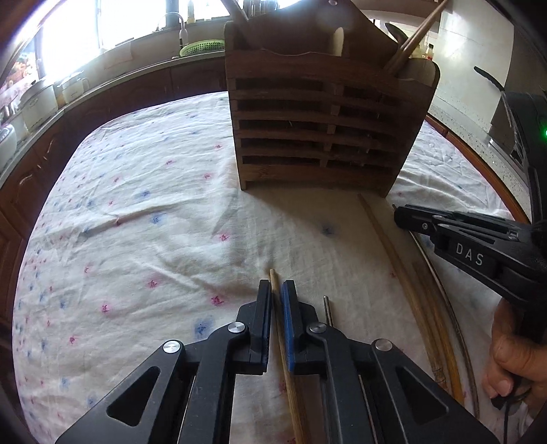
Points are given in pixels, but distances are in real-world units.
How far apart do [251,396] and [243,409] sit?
10 mm

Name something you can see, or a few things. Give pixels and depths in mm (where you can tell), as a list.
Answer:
- slatted wooden utensil holder (325,130): 149 mm
- green basket (202,48)
- bamboo chopstick (272,275)
- flowered tablecloth (137,219): 167 mm
- metal chopstick (327,309): 130 mm

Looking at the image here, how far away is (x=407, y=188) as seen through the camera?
0.699 ft

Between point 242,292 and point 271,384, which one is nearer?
point 271,384

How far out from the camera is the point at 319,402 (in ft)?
0.309

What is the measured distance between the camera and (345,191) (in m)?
0.199

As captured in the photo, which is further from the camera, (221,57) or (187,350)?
(221,57)

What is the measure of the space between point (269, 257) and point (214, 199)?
0.248 feet

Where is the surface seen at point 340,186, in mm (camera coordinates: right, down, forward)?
(63, -44, 202)

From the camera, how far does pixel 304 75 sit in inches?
4.36

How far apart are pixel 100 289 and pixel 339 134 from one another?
0.752 feet

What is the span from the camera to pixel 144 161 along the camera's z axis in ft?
0.727

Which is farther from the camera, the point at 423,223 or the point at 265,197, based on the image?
the point at 265,197

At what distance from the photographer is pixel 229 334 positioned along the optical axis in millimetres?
75

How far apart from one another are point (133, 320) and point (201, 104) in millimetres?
373

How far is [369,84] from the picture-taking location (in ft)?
0.366

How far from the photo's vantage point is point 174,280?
13.7 cm

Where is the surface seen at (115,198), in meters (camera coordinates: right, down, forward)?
(-0.178, -0.036, 0.184)
